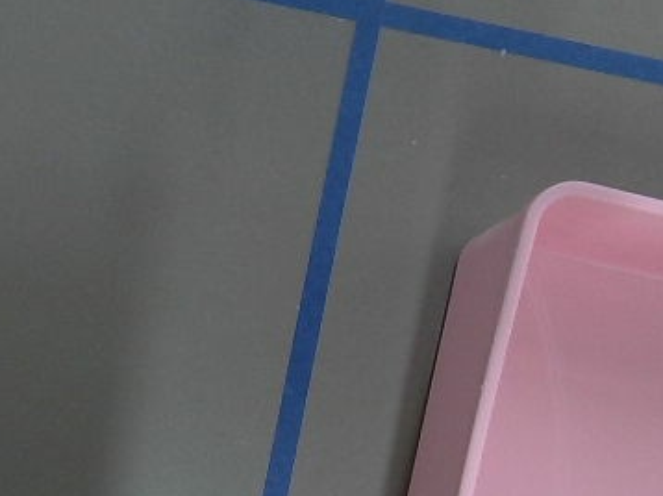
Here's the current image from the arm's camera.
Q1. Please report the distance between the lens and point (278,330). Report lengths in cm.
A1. 34.6 cm

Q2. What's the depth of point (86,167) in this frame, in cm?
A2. 33.9 cm

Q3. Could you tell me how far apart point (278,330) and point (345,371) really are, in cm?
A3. 3.2 cm

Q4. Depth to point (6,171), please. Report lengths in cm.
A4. 33.5 cm

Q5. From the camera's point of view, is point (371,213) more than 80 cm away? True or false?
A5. false

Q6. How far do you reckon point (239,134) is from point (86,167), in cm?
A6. 6.3 cm

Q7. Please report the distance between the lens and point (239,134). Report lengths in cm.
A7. 34.6 cm

